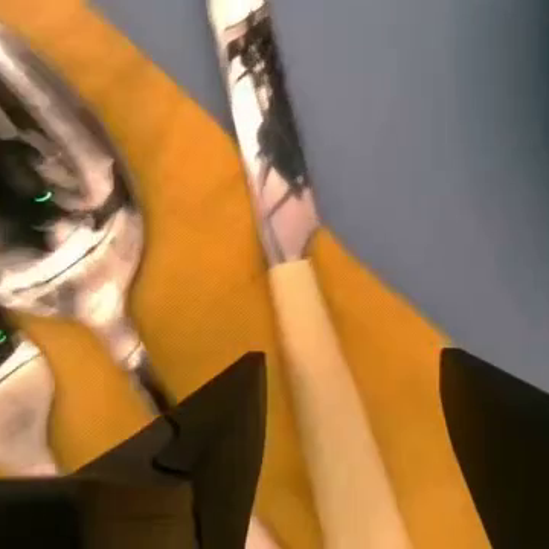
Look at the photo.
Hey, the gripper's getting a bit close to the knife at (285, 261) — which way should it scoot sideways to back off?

right

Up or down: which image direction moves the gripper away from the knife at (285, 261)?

down

